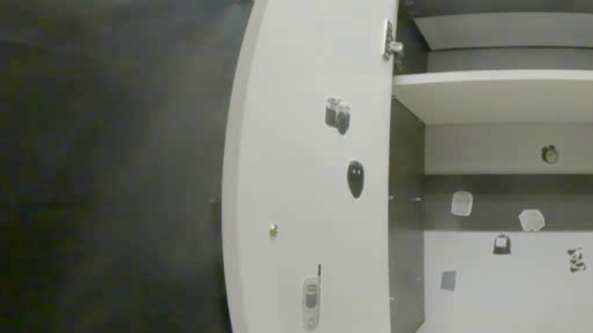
**Are the camera and the cabinet at <532, 96> less than 0.9 m apart? Write 1 for yes and 0 for no.**
1

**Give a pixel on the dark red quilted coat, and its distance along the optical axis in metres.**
No dark red quilted coat in view, so I can't say.

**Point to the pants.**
I can't find the pants in this picture.

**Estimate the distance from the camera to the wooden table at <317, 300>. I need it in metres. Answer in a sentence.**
I don't see the wooden table anywhere in the frame.

